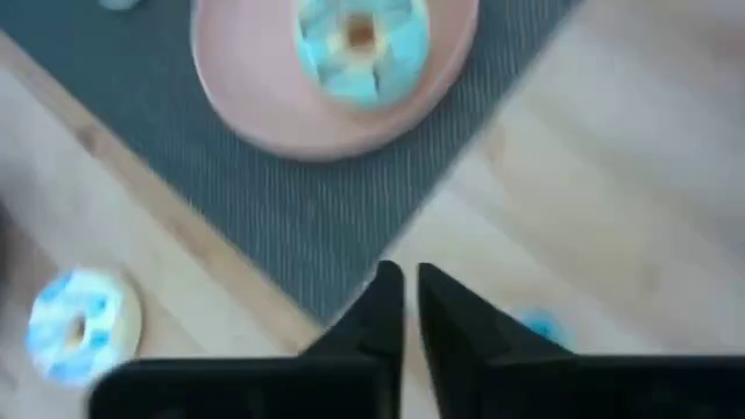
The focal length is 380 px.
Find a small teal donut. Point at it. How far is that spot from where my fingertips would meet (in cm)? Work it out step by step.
Where the fingertips would meet: at (410, 276), depth ≈ 10.9 cm
Small teal donut: at (361, 36), depth ≈ 22.3 cm
Forward = object depth - fingertip depth = 22.3 - 10.9 = 11.4 cm
Right of the fingertips ≈ -1.8 cm
Down from the fingertips ≈ -12.2 cm
Total distance = √(forward² + right² + down²) = √(11.4² + (-1.8)² + (-12.2)²) = 16.8 cm
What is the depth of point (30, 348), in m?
0.265
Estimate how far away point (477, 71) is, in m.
0.247
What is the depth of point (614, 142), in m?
0.225
